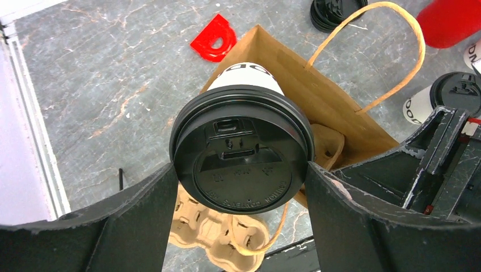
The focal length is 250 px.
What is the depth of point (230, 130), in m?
0.126
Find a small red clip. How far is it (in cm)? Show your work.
Pixel: (218, 30)
Edge pixels: (201, 56), (229, 26)
Span in the image = √((229 - 201)² + (56 - 26)²) = 41 px
Physical span ≈ 9.3 cm
Depth = focal length × physical span / span in the image = 250 × 9.3 / 41 = 56.7 cm
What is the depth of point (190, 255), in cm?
50.6
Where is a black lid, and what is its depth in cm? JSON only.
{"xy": [243, 141], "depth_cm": 12.8}
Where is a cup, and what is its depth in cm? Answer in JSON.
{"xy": [453, 92], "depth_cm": 41.0}
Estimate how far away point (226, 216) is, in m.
0.447
